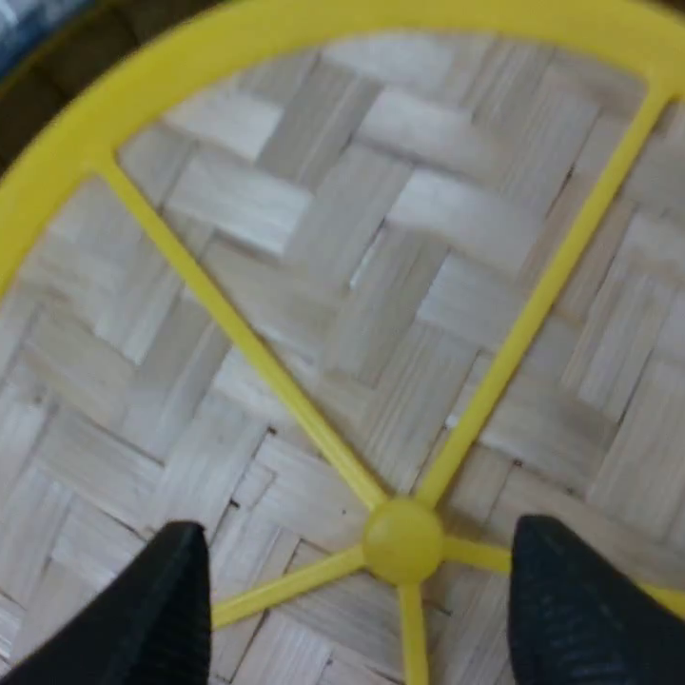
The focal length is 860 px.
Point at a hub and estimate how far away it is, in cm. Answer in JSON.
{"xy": [402, 539], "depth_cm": 18.5}
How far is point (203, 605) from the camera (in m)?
0.111
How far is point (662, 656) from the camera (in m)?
0.079
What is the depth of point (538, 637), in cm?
10.4
